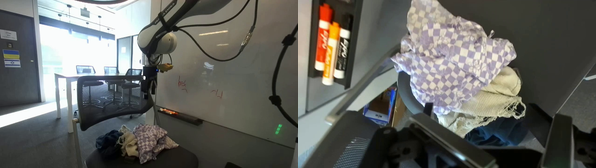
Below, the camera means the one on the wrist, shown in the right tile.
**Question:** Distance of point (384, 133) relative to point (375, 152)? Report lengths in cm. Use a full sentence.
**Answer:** Between point (375, 152) and point (384, 133), the distance is 1.6 centimeters.

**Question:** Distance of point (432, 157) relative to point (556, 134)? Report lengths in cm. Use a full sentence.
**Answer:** Between point (556, 134) and point (432, 157), the distance is 7.2 centimeters.

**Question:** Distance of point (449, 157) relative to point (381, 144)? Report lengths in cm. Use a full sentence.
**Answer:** Between point (381, 144) and point (449, 157), the distance is 3.8 centimeters.

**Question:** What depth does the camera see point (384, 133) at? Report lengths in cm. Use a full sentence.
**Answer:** In this image, the depth of point (384, 133) is roughly 10.2 centimeters.

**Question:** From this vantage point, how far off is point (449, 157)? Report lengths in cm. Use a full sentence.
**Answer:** In camera coordinates, point (449, 157) has a depth of 8.3 centimeters.

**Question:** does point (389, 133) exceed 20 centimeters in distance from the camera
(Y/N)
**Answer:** N.

